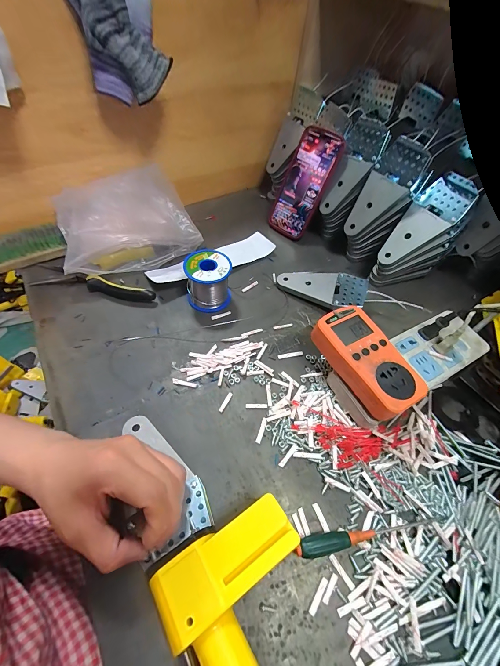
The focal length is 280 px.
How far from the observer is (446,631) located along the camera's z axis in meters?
0.231

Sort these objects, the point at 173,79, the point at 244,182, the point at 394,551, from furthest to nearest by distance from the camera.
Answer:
the point at 244,182 → the point at 173,79 → the point at 394,551

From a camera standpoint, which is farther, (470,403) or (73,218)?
(73,218)

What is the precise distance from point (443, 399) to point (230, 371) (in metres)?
0.283

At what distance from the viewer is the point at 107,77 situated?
1.155 feet

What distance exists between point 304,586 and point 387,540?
0.090 m

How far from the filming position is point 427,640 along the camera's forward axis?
227 mm

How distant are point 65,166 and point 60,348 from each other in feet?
0.951

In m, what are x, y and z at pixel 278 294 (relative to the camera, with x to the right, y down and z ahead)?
(0.046, -0.061, 0.452)

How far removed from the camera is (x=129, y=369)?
354 millimetres

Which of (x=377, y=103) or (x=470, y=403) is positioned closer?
(x=470, y=403)

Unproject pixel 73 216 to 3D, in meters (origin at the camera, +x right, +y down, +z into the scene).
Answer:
(-0.264, -0.174, 0.415)

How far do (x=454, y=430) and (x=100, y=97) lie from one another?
0.630m

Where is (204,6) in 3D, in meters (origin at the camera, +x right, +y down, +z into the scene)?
(-0.065, -0.467, 0.402)

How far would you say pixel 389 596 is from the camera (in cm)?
23.9

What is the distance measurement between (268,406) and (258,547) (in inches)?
5.76

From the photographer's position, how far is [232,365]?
1.186 ft

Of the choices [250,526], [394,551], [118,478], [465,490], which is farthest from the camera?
[465,490]

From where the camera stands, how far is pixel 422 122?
47.1 centimetres

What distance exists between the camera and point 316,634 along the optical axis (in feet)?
0.743

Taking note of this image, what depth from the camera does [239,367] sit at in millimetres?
360

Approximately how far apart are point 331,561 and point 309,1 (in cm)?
76.9

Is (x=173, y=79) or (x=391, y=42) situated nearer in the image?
(x=173, y=79)
